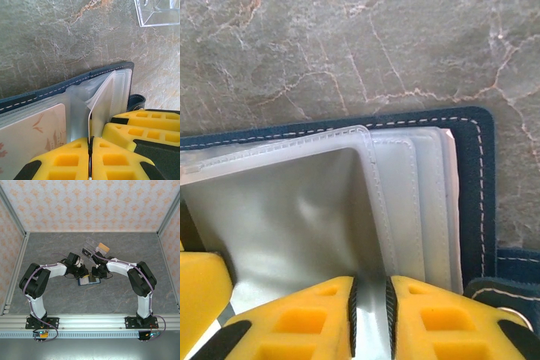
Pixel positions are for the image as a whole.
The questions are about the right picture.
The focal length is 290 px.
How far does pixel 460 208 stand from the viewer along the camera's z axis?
0.075 m

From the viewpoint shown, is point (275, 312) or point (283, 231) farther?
point (283, 231)

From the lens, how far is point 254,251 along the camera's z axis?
101 mm

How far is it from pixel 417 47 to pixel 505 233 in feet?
0.183

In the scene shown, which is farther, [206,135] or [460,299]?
[206,135]

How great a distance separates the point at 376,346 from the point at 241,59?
104mm

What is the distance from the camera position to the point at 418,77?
7.6cm

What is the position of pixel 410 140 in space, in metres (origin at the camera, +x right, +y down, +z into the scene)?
(0.013, -0.010, 0.074)

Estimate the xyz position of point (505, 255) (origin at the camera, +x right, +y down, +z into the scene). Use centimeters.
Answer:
(4.0, 2.1, 7.8)

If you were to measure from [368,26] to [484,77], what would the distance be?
0.033 metres

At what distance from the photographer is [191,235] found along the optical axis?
4.25 inches

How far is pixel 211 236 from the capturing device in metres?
0.106

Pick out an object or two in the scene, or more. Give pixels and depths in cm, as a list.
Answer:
- grey glossy sleeve page [280, 226]: 9.6 cm

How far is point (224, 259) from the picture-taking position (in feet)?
0.350

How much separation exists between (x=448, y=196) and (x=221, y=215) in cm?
7.7

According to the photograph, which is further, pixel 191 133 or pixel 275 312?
pixel 191 133

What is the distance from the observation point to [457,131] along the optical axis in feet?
0.240

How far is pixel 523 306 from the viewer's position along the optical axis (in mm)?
66
